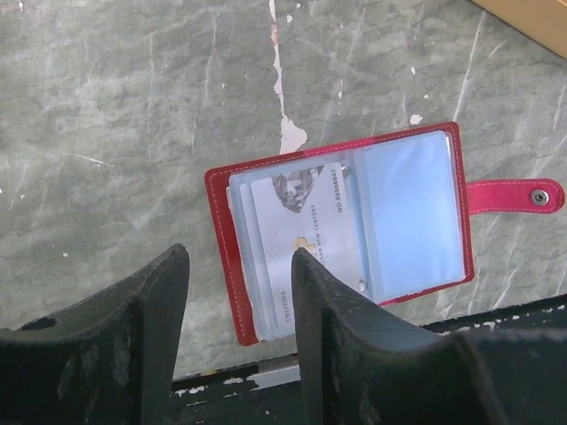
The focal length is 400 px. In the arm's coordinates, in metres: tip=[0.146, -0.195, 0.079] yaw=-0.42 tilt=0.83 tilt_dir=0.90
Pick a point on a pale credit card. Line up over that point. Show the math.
Pale credit card: at (299, 223)
Spot straight below the gripper: (211, 228)
Error right in the image ≈ 0.047 m
Error up in the image ≈ 0.002 m
Image right, in the arm's axes = (cos(yaw), sin(yaw)) = (cos(-0.42), sin(-0.42)) = (0.913, -0.408)
Image up, in the arm's axes = (-sin(yaw), cos(yaw)) = (0.408, 0.913)
Move = error right × image right + error up × image up = 0.047 × (0.913, -0.408) + 0.002 × (0.408, 0.913) = (0.044, -0.017) m
Goal = tip + move = (0.146, -0.195) + (0.044, -0.017) = (0.190, -0.212) m
Length of the move = √(0.044² + (-0.017)²) = 0.047 m
Lined up before the move (within 0.02 m)? 0.047 ≥ 0.02, so no
